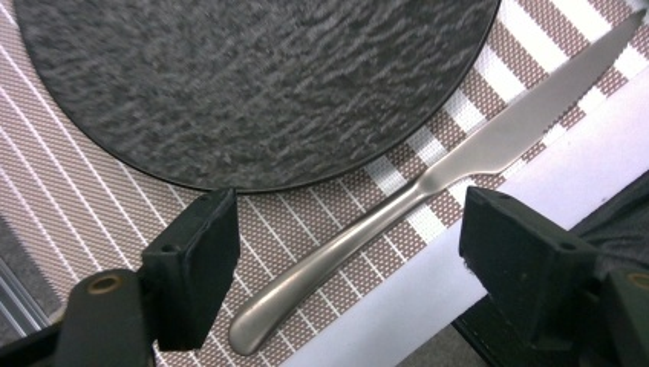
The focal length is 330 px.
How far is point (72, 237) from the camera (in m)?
0.157
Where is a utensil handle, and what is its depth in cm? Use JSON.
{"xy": [271, 305], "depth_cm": 14.7}
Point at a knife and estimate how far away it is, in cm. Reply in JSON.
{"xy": [499, 142], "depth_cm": 14.6}
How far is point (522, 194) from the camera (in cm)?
14.6
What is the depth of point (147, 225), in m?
0.155
